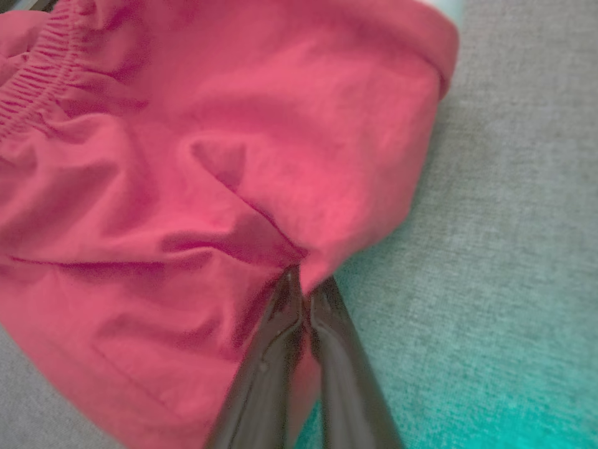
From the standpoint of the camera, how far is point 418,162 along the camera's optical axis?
0.086 metres

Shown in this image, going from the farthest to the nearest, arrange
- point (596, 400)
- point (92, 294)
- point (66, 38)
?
1. point (66, 38)
2. point (92, 294)
3. point (596, 400)

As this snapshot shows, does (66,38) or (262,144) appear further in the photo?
(66,38)

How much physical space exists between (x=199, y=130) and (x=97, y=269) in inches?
2.09

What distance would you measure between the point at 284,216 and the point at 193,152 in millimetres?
35

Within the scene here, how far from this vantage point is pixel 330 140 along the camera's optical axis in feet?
0.266

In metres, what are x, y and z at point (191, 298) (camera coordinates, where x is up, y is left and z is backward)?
(-0.020, 0.030, -0.083)

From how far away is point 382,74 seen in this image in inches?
3.32

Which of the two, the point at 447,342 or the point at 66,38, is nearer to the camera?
the point at 447,342

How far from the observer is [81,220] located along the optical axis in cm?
9.0

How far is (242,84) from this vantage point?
0.095 m

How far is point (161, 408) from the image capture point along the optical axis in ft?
0.232

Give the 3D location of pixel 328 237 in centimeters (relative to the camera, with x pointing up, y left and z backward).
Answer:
(-0.3, -0.7, -7.6)

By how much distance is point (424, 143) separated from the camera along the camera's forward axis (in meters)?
0.087

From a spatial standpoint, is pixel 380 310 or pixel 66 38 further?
pixel 66 38

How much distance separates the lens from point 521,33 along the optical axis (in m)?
0.112

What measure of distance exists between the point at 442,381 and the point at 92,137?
0.125 metres

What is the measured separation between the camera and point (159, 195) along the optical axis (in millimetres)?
95

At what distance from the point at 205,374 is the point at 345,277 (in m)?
0.049

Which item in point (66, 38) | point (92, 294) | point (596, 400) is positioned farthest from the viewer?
point (66, 38)

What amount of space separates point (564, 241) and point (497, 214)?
1.7 centimetres

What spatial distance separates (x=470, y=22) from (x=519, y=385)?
13.1 centimetres

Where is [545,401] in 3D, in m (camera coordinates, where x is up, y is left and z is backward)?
(-0.041, -0.058, -0.066)
